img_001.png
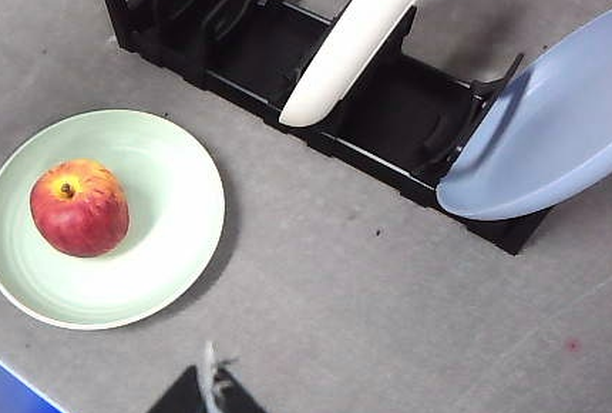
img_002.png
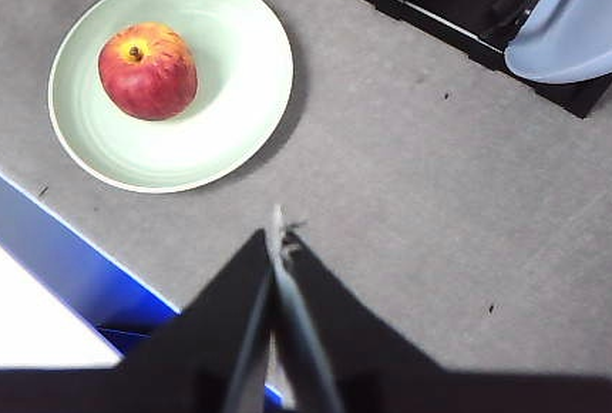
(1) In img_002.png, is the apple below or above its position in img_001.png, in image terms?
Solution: above
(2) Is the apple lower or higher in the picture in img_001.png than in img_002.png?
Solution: lower
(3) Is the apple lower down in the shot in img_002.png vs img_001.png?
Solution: no
